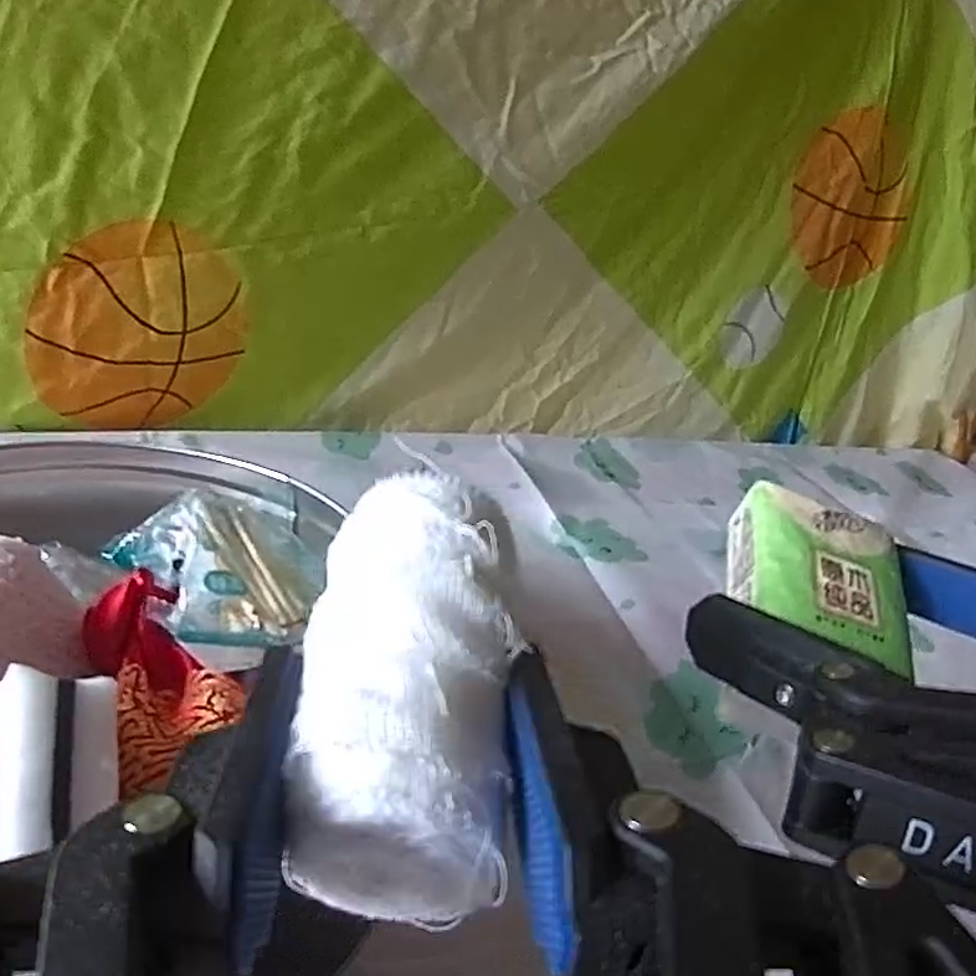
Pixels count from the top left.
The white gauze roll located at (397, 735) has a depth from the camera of 9.3cm.
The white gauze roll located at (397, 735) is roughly 2.8cm across.
